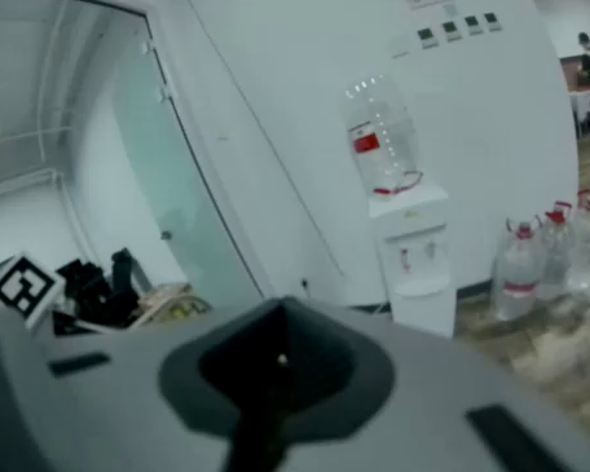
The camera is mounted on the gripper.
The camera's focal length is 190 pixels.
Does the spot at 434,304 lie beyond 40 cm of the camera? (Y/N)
Y
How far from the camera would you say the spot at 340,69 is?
about 68.6 cm
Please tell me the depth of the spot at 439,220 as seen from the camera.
about 62.2 cm
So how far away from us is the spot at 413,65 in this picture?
about 58.6 cm
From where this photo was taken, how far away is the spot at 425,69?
about 57.8 cm
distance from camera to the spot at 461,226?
about 85.7 cm
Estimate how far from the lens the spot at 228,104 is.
about 91.0 cm
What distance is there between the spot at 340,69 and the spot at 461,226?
about 98.5 cm
